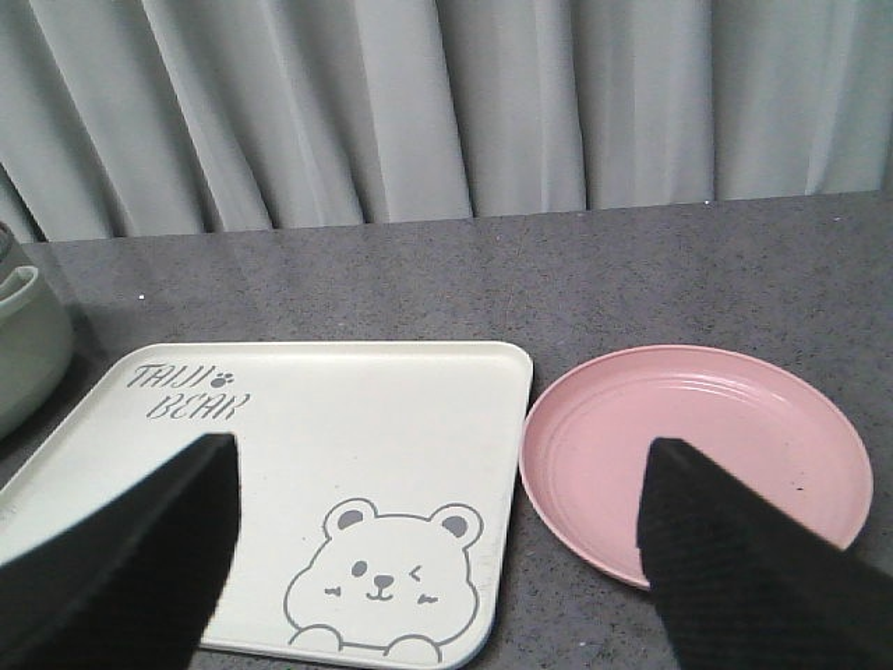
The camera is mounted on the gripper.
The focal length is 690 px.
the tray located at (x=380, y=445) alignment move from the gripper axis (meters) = 0.044 to the left; 0.198 down
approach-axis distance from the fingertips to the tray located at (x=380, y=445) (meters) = 0.332
